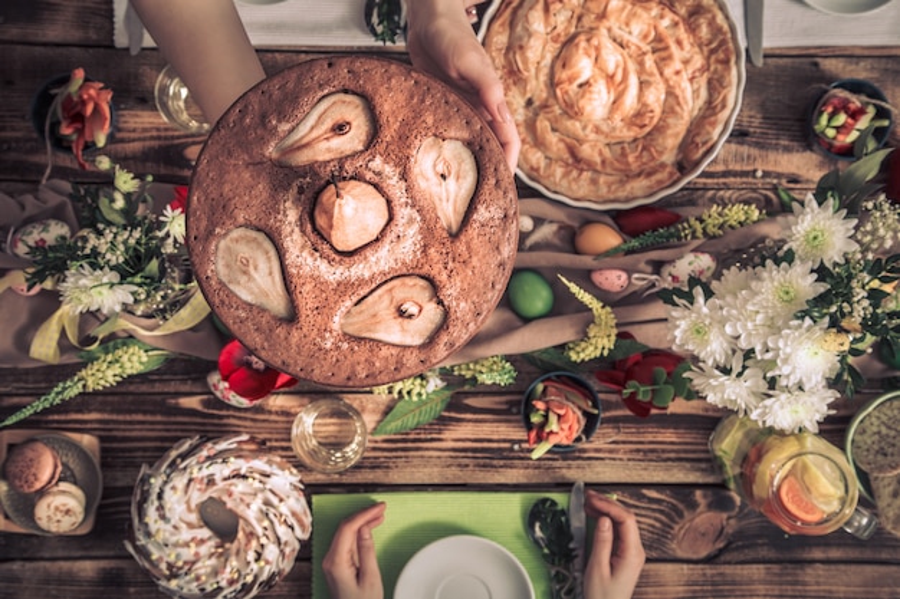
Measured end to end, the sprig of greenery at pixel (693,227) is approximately 181mm.
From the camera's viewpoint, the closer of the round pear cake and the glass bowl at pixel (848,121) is the round pear cake.
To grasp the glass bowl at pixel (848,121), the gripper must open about 92mm.
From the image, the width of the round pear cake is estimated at 257mm.
